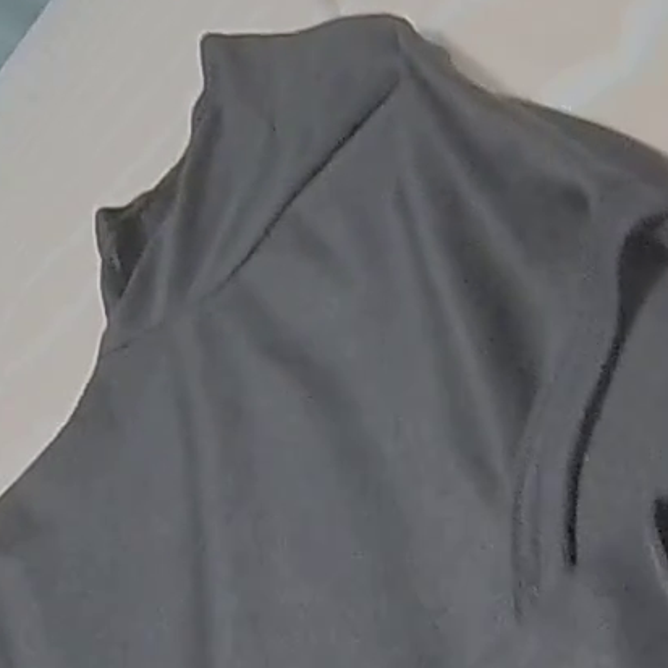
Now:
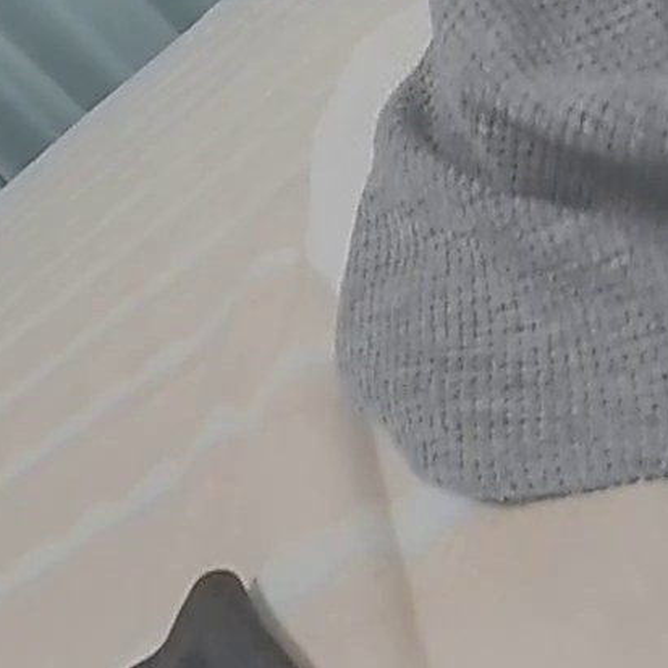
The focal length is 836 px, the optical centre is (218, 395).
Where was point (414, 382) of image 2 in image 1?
out of view
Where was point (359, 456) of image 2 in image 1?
out of view
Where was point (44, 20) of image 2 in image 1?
out of view
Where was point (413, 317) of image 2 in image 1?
out of view
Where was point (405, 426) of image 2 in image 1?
out of view
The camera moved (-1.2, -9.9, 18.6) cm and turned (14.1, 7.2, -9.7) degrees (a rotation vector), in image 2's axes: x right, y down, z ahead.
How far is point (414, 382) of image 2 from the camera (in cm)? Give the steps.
Match in image 1: out of view, so can't triangulate
Depth by eye: about 17.7 cm
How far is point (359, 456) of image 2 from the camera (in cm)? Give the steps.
Match in image 1: out of view, so can't triangulate
Depth by eye: about 20.1 cm
